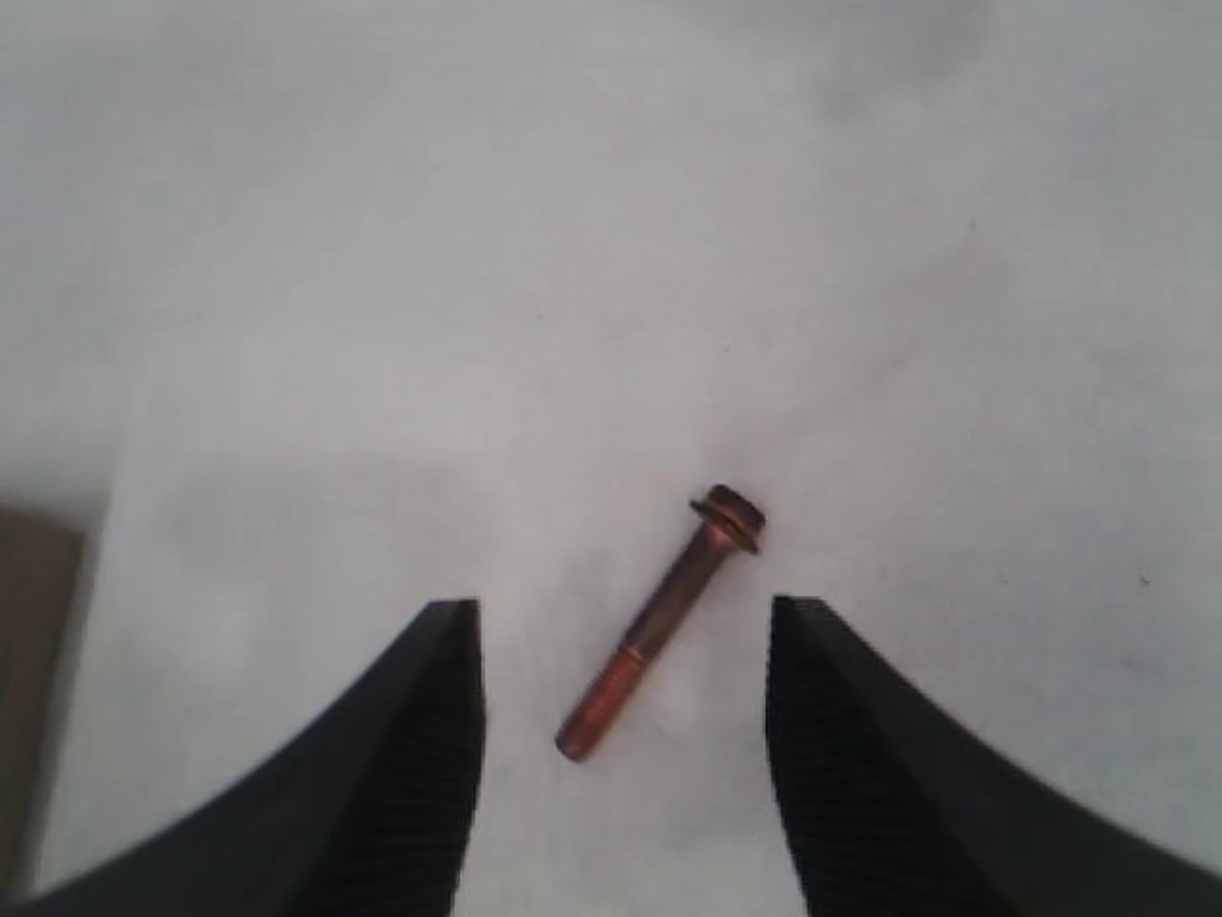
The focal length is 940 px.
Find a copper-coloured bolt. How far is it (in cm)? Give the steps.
Position in the image: (652, 627)
Opposite edges: (562, 724), (747, 498)
Size in pixels = √((747 − 562)² + (724 − 498)²) = 292 px
Physical size ≈ 6.6 cm
Depth = focal length × physical size / size in pixels = 940 × 6.6 / 292 = 21.2 cm
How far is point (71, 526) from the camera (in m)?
0.256
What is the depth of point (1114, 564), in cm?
20.7
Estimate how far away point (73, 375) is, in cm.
27.1
